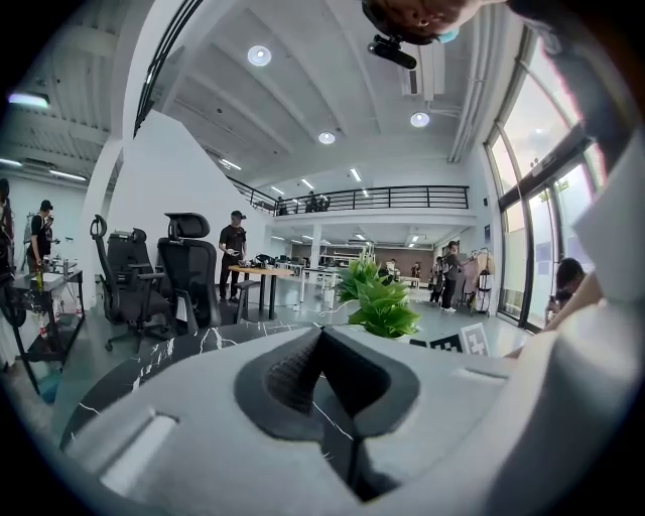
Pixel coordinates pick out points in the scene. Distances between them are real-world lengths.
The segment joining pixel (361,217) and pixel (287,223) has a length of 303 cm.
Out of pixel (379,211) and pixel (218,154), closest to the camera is pixel (379,211).
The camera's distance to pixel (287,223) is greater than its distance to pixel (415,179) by 159 cm.
